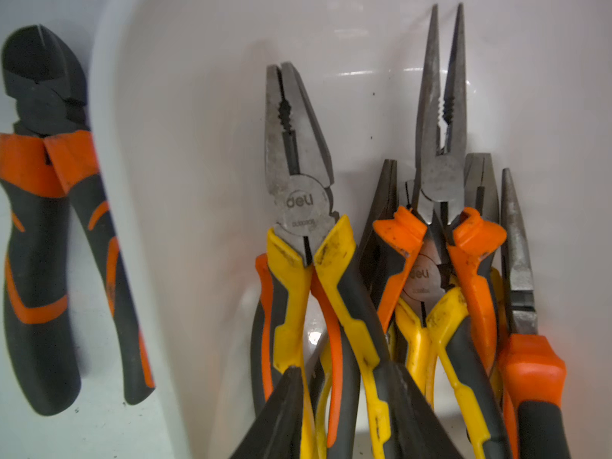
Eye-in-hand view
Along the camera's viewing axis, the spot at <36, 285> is 5 inches out.
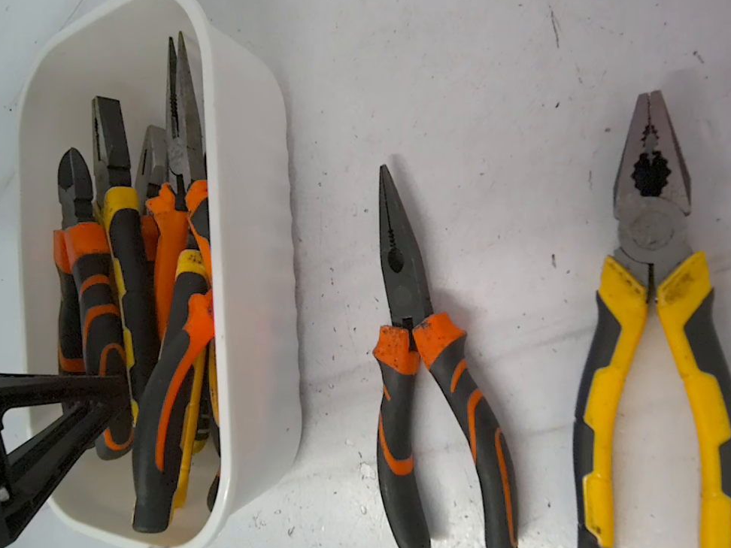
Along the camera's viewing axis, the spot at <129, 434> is 10 inches out.
